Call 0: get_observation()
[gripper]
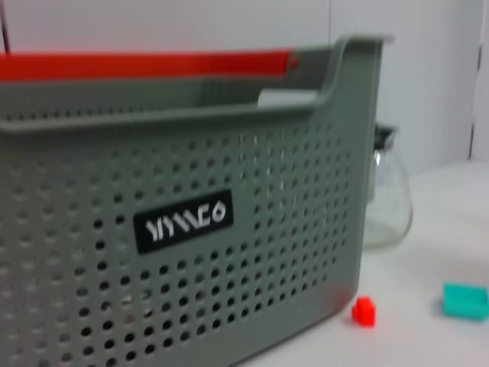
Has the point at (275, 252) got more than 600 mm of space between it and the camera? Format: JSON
{"result": false}
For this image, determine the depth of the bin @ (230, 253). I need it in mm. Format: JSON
{"result_mm": 264}
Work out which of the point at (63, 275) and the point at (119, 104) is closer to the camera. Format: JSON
{"result": "point at (63, 275)"}
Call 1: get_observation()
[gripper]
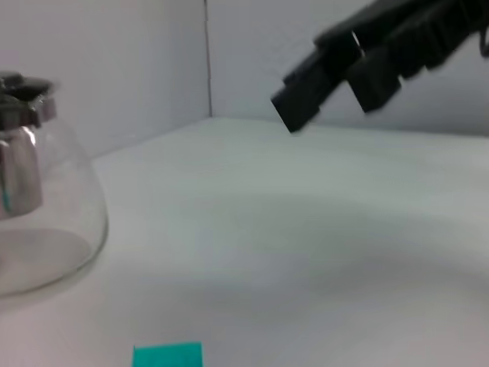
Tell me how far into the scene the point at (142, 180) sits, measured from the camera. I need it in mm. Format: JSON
{"result_mm": 548}
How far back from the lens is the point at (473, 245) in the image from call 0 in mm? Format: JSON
{"result_mm": 485}
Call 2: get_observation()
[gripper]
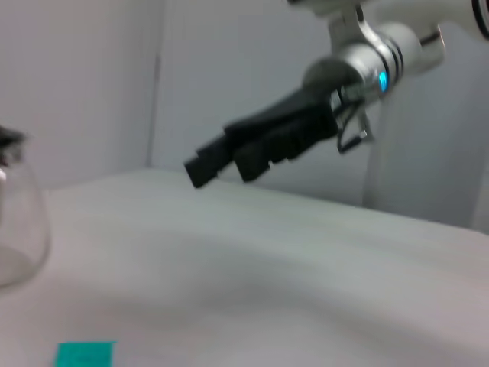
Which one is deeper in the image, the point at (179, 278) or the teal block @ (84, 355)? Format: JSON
{"result": "point at (179, 278)"}
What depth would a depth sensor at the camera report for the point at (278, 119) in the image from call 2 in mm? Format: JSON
{"result_mm": 334}
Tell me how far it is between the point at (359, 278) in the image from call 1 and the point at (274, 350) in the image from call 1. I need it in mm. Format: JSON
{"result_mm": 92}
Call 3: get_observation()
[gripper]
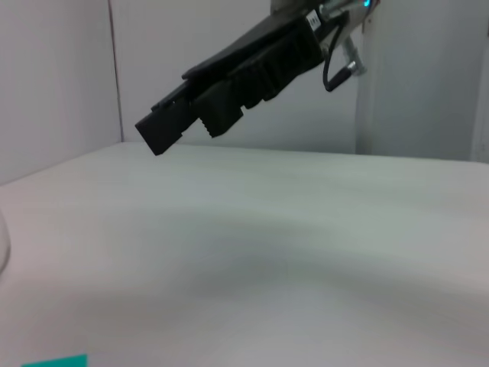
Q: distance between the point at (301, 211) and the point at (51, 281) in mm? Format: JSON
{"result_mm": 241}
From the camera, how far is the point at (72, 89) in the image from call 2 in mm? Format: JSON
{"result_mm": 649}
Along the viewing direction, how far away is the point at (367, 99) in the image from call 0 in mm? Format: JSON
{"result_mm": 316}
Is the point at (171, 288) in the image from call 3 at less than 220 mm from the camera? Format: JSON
{"result": false}
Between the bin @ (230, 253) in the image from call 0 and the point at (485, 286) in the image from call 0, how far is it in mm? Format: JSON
{"result_mm": 254}
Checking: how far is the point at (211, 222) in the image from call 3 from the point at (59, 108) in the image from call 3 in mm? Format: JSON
{"result_mm": 342}
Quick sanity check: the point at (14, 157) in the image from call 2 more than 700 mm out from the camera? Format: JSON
{"result": false}
